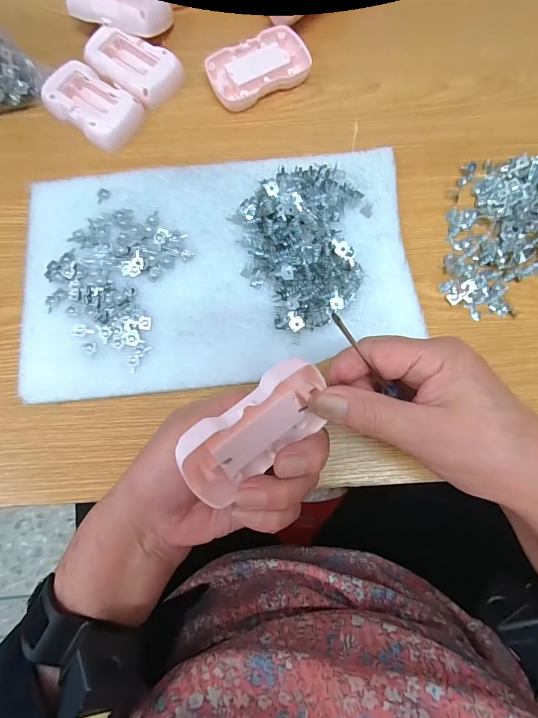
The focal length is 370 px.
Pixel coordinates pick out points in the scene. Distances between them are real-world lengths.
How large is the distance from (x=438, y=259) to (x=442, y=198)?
0.182 feet

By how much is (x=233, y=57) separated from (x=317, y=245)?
20.5 centimetres

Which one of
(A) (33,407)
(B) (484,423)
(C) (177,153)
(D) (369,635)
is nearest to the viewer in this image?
(B) (484,423)

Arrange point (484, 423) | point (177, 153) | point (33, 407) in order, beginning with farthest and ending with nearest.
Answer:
point (177, 153) → point (33, 407) → point (484, 423)

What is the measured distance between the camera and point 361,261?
0.291 meters

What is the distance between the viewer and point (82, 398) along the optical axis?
275 millimetres

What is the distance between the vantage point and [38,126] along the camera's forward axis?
33.7cm

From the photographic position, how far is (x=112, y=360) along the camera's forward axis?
0.912 ft

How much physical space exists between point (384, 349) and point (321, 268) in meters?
0.100

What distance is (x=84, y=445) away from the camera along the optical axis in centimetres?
27.4

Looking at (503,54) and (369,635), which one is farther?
(503,54)

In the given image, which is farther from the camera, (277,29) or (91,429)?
(277,29)

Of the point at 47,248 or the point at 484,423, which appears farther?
the point at 47,248

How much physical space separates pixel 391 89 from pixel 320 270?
0.678ft

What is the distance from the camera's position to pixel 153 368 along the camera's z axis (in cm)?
27.6

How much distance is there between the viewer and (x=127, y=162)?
0.325 metres

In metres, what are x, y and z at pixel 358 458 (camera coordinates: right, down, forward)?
(0.065, 0.072, 0.267)

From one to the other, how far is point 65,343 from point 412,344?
0.810 ft

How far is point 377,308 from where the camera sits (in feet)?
0.934

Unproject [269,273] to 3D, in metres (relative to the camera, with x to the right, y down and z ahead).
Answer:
(0.001, -0.066, 0.282)

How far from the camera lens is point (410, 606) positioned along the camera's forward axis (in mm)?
287

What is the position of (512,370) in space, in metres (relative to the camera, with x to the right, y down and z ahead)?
(0.188, 0.009, 0.283)

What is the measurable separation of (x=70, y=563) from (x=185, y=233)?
9.65 inches
